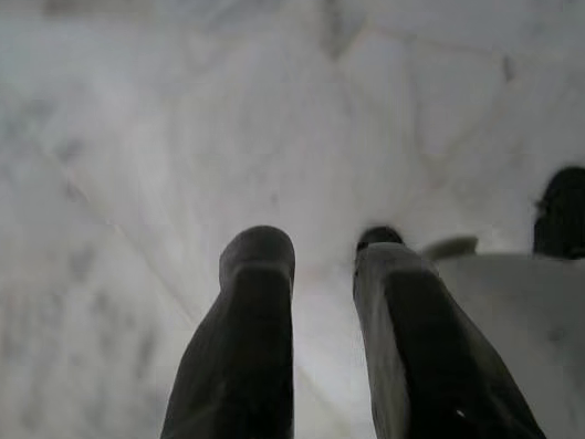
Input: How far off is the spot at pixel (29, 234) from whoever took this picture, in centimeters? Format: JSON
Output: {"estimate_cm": 65.4}
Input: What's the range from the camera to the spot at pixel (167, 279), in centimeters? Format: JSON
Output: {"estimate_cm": 65.6}
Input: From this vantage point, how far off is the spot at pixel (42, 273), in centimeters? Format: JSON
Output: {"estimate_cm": 65.9}
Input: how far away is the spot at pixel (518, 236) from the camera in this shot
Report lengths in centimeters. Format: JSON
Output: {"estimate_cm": 63.6}
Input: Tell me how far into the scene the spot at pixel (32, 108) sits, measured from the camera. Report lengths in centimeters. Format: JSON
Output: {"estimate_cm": 63.7}
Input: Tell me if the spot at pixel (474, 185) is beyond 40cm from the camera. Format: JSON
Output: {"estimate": true}
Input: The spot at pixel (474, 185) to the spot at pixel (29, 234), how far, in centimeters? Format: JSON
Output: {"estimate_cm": 64.8}
